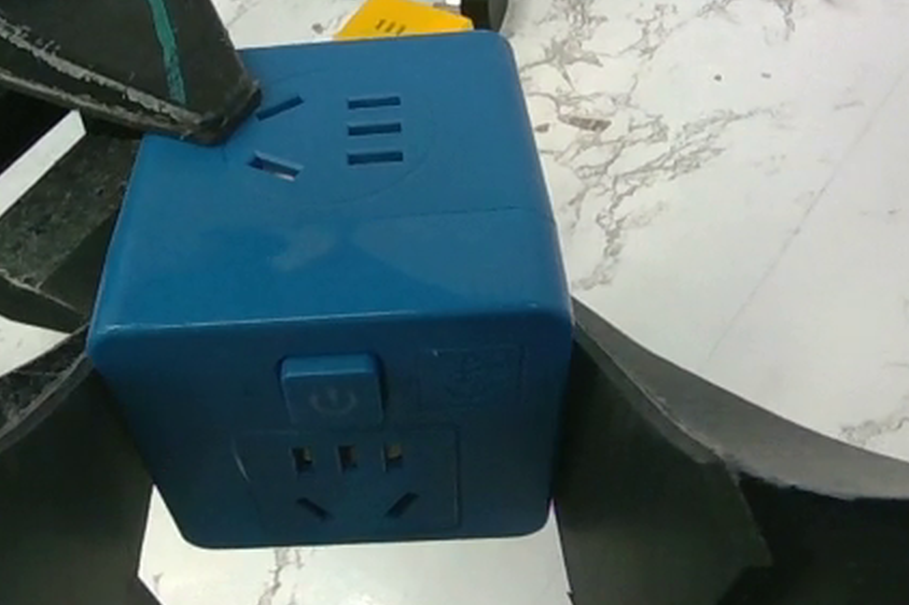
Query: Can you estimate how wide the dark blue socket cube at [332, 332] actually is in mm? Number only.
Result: 57
